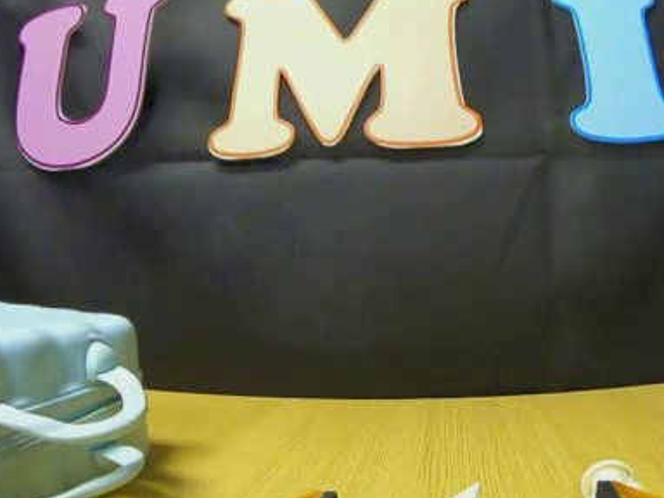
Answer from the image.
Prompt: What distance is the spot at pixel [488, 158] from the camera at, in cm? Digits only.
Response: 76

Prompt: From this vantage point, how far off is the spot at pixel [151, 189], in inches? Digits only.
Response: 31

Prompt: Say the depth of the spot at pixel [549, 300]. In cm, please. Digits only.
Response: 73

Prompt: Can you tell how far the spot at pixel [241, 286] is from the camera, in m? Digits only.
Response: 0.75

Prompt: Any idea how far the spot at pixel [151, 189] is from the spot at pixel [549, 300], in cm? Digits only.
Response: 61

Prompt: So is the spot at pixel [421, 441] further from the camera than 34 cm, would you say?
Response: Yes

